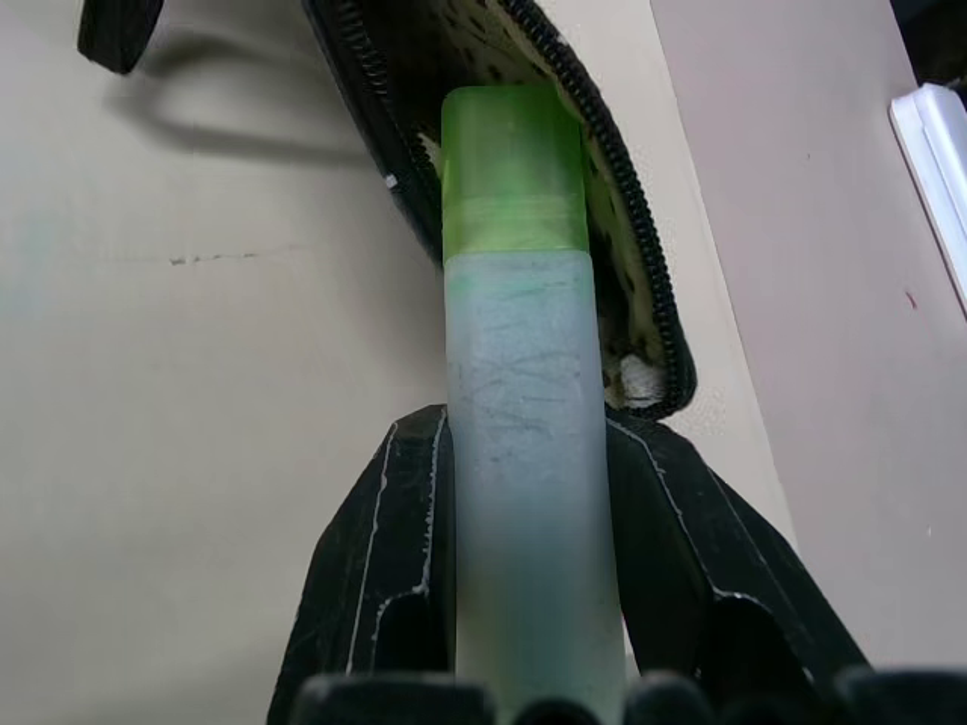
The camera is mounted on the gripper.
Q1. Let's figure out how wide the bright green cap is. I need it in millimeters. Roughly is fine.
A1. 22

